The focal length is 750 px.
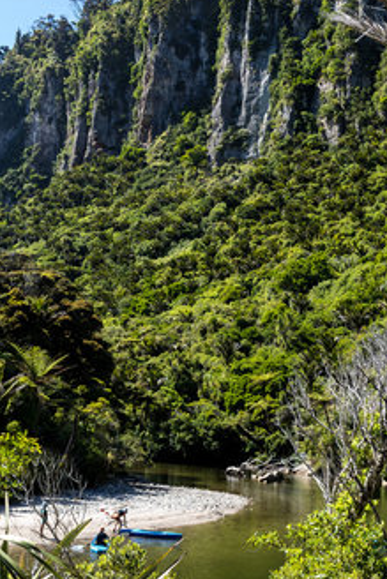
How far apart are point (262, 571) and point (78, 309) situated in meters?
15.9

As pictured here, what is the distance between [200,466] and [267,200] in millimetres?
39675

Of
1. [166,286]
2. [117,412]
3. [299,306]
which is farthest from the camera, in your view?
[166,286]

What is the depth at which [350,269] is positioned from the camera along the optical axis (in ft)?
165

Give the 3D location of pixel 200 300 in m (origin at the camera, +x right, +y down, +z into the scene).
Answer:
(0.55, 0.81, 56.20)

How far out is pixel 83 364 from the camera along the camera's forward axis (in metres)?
29.4

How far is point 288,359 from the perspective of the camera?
38768mm

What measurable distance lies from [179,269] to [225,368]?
80.6 ft

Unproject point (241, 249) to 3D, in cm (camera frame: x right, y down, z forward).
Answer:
(413, -346, 6439)

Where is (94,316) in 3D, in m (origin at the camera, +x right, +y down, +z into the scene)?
(-3.96, 1.06, 30.62)

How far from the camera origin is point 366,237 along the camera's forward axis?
5535 cm

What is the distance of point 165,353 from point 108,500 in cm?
2090

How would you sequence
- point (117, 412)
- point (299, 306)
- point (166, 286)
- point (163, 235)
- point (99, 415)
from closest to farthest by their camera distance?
point (99, 415) < point (117, 412) < point (299, 306) < point (166, 286) < point (163, 235)

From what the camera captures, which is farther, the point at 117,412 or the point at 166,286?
the point at 166,286

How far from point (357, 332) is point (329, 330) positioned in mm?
2411

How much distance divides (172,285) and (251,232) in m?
10.1

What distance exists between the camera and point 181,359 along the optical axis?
4361 cm

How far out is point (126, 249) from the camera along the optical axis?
2997 inches

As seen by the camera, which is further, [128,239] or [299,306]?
[128,239]

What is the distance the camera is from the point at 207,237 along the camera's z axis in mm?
71889

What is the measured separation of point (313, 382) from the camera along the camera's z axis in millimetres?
36501

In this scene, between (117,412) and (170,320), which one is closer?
(117,412)

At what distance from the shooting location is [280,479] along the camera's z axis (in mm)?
32449
